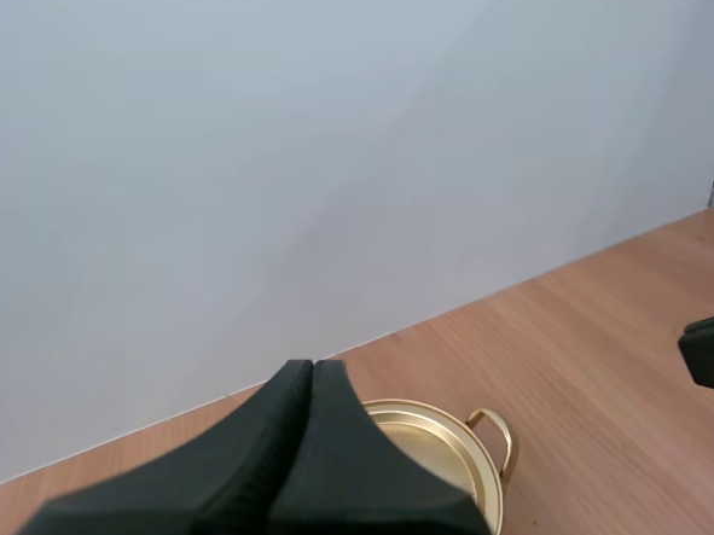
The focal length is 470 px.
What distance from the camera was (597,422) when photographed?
444 millimetres

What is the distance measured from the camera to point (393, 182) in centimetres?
49.1

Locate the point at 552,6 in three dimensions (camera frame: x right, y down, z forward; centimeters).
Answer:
(19.5, -26.0, 45.6)

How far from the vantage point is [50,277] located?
41.6 cm

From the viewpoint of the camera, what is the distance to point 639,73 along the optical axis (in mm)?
534

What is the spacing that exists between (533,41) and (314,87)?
23.3 cm

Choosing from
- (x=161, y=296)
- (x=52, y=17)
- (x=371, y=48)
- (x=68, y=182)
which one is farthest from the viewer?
(x=161, y=296)

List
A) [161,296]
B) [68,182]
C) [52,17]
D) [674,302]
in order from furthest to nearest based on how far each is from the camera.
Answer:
[674,302]
[161,296]
[68,182]
[52,17]

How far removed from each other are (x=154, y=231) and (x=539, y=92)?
1.372ft

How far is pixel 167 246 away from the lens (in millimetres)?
440

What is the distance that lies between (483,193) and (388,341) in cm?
21.2

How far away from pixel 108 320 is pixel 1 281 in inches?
3.58

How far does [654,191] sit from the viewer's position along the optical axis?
645 millimetres

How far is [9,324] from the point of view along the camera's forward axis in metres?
0.424

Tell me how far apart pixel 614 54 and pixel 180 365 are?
23.11 inches

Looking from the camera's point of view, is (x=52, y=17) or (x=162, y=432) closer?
(x=52, y=17)

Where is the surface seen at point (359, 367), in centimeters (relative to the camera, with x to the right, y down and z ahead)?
(0.3, 11.8, 55.7)

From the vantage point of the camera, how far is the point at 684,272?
59.7 centimetres

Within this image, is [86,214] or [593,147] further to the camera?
[593,147]

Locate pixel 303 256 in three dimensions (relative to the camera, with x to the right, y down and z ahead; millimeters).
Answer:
(-56, -12, 498)

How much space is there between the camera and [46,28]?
331mm

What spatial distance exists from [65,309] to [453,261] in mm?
415

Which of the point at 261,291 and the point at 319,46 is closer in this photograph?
the point at 319,46
